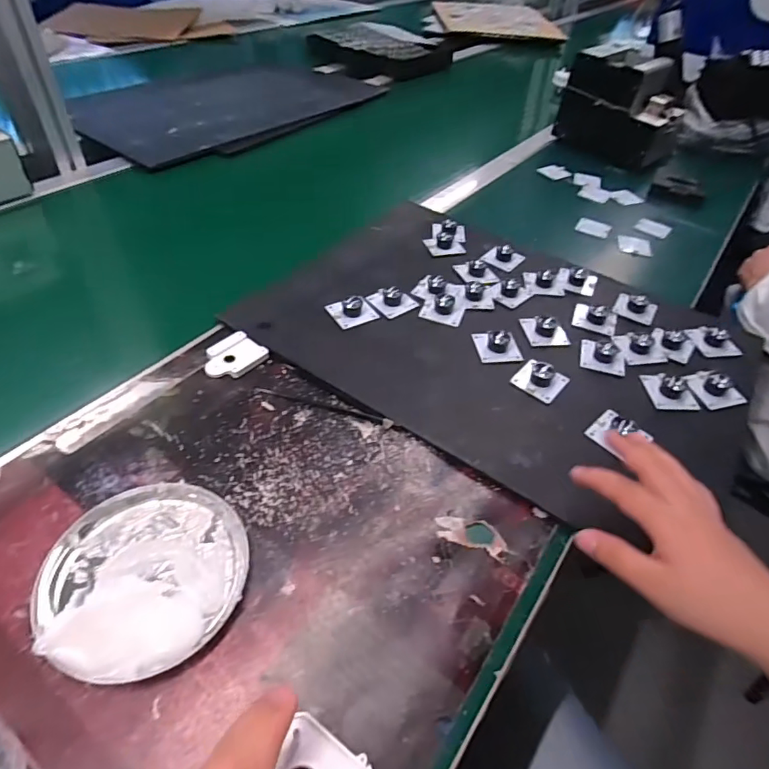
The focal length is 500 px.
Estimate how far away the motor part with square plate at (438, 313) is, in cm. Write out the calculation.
Endpoints: (424, 302), (464, 314)
Physical span ~ 4.6 cm
Apparent span = sqrt((464 - 424)**2 + (314 - 302)**2) = 42 px
Depth = focal length * physical span / apparent span = 500 * 4.6 / 42 = 54.8 cm
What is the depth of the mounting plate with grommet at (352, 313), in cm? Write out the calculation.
Endpoints: (324, 307), (380, 316)
Physical span ~ 6.0 cm
Apparent span = sqrt((380 - 324)**2 + (316 - 307)**2) = 57 px
Depth = focal length * physical span / apparent span = 500 * 6.0 / 57 = 52.6 cm
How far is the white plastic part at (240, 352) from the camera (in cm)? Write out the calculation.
Endpoints: (205, 374), (256, 343)
Physical span ~ 5.8 cm
Apparent span = sqrt((256 - 205)**2 + (374 - 343)**2) = 60 px
Depth = focal length * physical span / apparent span = 500 * 5.8 / 60 = 48.3 cm
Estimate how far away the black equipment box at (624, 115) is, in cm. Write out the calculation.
Endpoints: (561, 94), (677, 124)
Physical span ~ 21.4 cm
Apparent span = sqrt((677 - 561)**2 + (124 - 94)**2) = 120 px
Depth = focal length * physical span / apparent span = 500 * 21.4 / 120 = 89.2 cm
